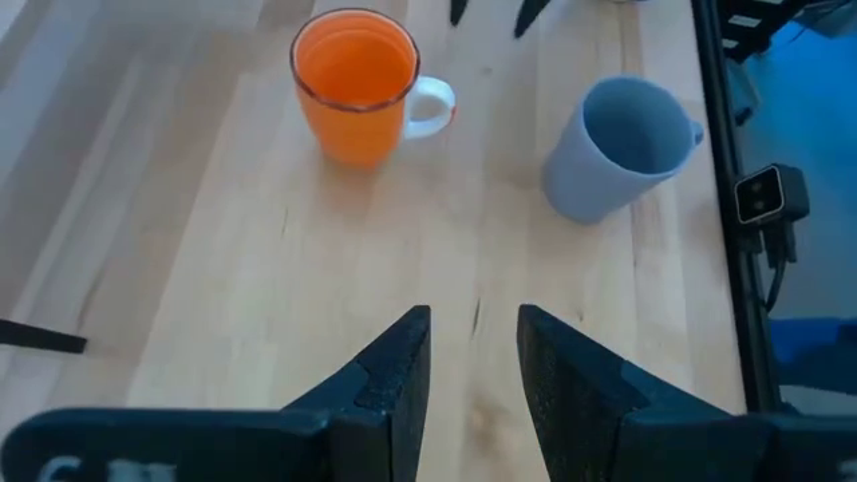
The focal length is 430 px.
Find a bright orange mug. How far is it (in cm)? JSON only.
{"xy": [362, 82], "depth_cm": 34.9}
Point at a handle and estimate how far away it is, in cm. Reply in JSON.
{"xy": [430, 87], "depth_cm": 41.8}
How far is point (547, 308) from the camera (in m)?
0.364
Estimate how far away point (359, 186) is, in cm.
37.8
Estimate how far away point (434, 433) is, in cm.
31.8
